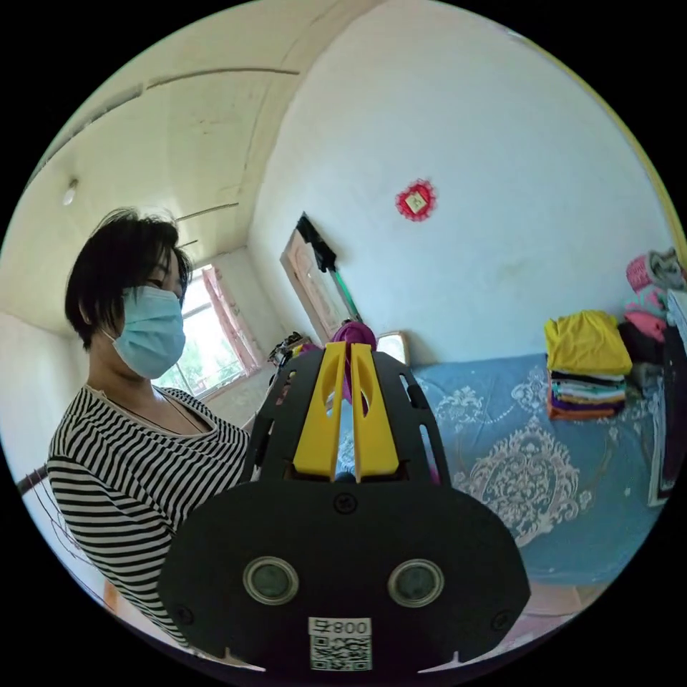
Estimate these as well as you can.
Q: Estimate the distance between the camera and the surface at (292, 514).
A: approximately 0.04 m
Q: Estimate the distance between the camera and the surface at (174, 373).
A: approximately 4.11 m
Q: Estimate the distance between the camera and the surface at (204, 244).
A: approximately 3.77 m
